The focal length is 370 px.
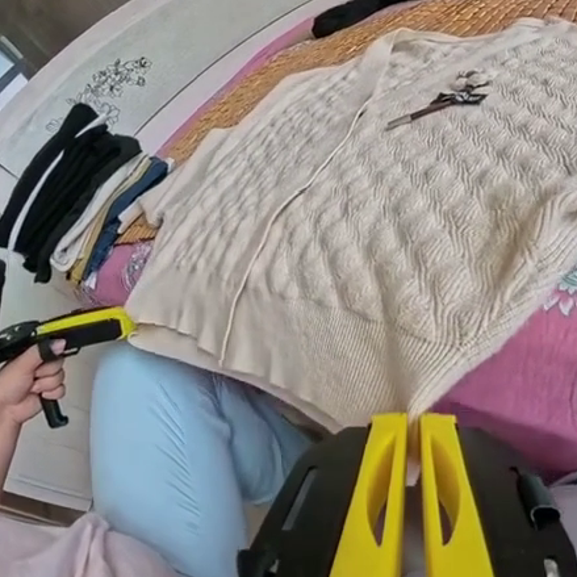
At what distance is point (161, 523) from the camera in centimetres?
37.1

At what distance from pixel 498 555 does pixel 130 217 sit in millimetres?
910

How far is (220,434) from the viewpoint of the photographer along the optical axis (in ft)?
1.635

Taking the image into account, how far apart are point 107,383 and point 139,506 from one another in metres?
0.189

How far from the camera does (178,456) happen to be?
43.3 centimetres

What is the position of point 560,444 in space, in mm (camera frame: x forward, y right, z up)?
(142, 138, -74)

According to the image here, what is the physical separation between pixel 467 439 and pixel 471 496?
0.073ft

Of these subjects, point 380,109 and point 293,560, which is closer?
point 293,560

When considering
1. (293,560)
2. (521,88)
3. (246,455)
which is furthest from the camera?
(246,455)

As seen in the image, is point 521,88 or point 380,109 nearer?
point 521,88

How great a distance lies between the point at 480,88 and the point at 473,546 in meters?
0.406

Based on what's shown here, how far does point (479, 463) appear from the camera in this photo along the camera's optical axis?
0.247ft

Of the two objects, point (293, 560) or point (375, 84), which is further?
point (375, 84)

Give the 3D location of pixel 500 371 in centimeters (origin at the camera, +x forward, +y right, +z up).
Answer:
(17.2, 11.1, -4.0)

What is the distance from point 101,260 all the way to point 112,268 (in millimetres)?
116

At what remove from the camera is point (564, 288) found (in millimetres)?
163

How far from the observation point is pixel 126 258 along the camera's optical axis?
74.1 cm

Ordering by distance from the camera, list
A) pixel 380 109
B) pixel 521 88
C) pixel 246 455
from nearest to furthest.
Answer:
pixel 521 88 → pixel 380 109 → pixel 246 455

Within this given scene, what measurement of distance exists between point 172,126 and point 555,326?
4.842 feet

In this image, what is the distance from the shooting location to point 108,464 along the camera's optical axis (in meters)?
0.433

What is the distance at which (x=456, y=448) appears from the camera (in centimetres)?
8.3

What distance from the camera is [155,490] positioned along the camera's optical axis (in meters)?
0.399

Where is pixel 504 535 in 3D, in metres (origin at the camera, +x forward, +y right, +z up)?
(0.053, 0.042, -0.048)
